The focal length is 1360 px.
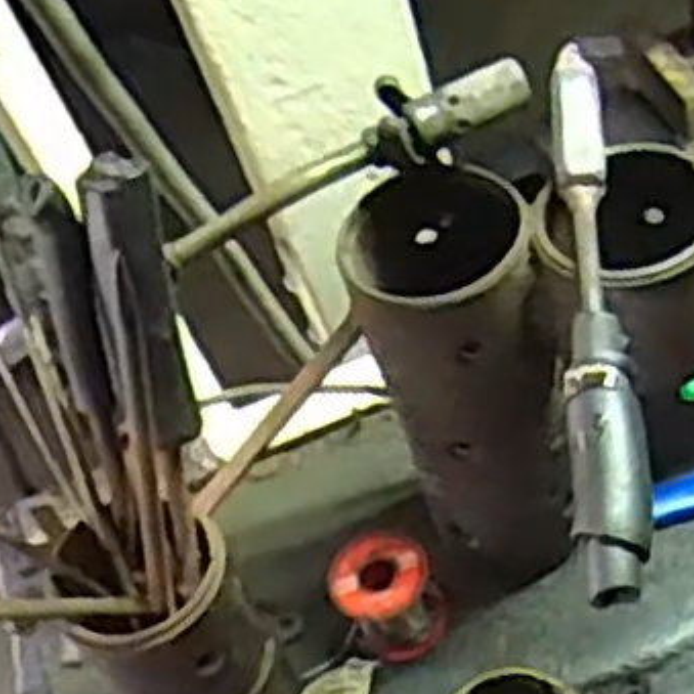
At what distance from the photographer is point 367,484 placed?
84.1 centimetres

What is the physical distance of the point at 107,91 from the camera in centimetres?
70.6

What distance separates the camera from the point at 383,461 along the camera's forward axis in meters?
0.843

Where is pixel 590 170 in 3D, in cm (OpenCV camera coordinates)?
(10.8, -7.8, 60.8)

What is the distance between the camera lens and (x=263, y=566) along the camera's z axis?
2.688 ft

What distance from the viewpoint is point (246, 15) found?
2.877 feet

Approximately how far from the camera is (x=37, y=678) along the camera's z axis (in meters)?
0.812

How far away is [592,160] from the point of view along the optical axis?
1.999 ft

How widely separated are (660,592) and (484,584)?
10.3cm

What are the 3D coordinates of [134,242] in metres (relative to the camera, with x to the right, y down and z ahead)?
(-0.078, -0.037, 0.536)

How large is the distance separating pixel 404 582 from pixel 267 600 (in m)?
0.109

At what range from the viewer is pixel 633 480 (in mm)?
504

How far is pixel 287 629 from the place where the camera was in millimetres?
790

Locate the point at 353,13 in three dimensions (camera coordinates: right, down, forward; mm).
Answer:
(7, -207, 899)
